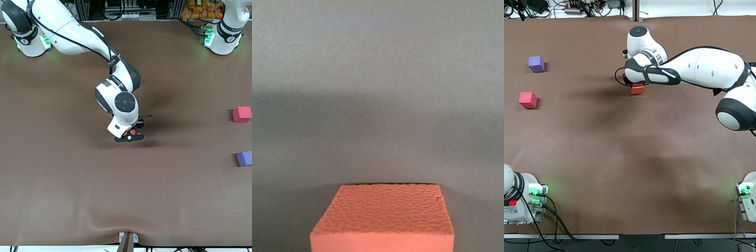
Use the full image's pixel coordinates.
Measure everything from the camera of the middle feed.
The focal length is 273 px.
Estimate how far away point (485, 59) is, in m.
0.159
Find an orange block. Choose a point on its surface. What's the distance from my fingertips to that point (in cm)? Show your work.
Where the fingertips would meet: pixel (390, 246), depth ≈ 16.4 cm
Orange block: pixel (383, 230), depth ≈ 11.7 cm
Ahead = object depth − fingertip depth = 11.7 − 16.4 = -4.7 cm
Right of the fingertips ≈ 0.0 cm
Down from the fingertips ≈ -2.4 cm
Straight-line distance = √(ahead² + right² + down²) = √((-4.7)² + 0.0² + (-2.4)²) = 5.3 cm
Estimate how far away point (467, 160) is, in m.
0.170
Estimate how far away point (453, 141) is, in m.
0.168
